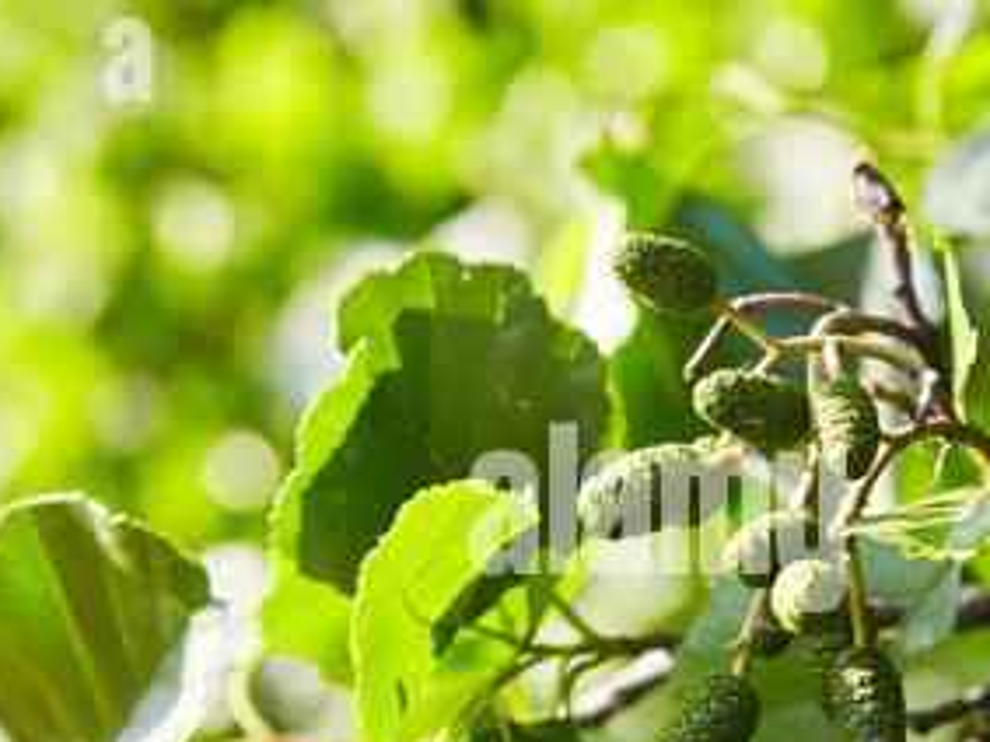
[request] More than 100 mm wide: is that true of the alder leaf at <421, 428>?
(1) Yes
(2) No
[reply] (2) No
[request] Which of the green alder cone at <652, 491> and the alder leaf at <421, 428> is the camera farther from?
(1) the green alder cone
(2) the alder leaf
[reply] (2) the alder leaf
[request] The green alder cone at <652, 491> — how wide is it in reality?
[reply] 9 mm
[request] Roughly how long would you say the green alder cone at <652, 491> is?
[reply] 17 mm
